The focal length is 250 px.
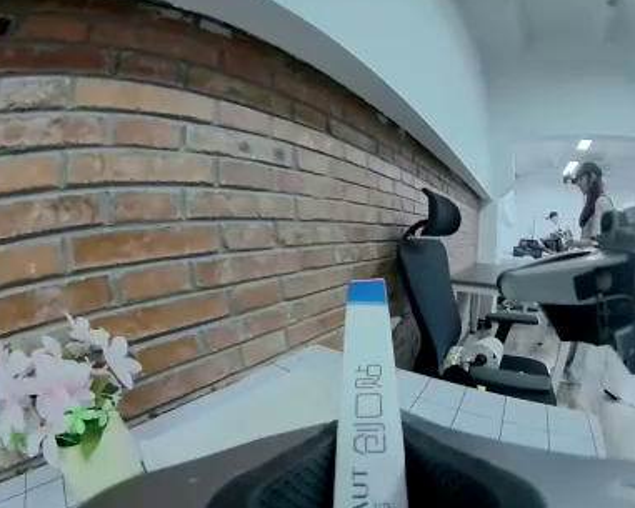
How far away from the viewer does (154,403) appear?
350 millimetres

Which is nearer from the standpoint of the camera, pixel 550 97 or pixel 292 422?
pixel 292 422

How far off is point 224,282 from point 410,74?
2.772 ft

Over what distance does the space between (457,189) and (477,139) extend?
411mm

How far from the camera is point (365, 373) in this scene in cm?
9.3

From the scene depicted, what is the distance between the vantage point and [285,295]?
1.861ft

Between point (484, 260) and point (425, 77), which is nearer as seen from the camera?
point (425, 77)

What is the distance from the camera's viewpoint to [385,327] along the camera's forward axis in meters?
0.11

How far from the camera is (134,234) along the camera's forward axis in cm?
36.0

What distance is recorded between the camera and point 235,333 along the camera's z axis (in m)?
0.47

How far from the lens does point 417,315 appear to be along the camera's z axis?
75.6 cm

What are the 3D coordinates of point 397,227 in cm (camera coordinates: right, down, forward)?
(30.9, -11.0, 95.4)

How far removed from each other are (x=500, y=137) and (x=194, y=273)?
9.439ft

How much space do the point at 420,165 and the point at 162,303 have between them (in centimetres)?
115.4

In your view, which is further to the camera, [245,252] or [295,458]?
[245,252]

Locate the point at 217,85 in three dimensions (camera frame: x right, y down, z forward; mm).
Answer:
(-197, -326, 448)

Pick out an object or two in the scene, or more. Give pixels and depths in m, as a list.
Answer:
- bandage box [369,425]: 0.075 m

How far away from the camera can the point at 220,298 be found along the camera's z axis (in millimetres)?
459
